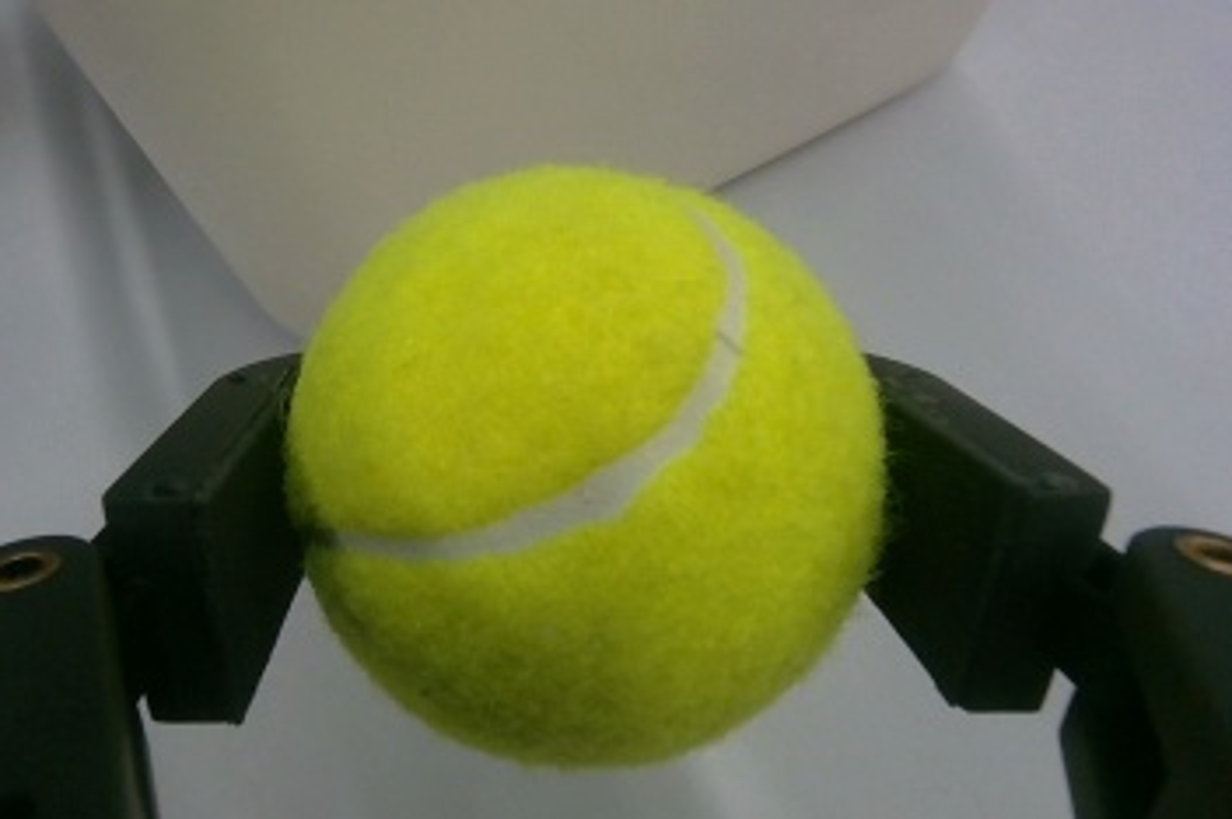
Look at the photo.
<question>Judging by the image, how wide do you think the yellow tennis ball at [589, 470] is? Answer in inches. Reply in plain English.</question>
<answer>Side to side, the width of the yellow tennis ball at [589, 470] is about 2.5 inches.</answer>
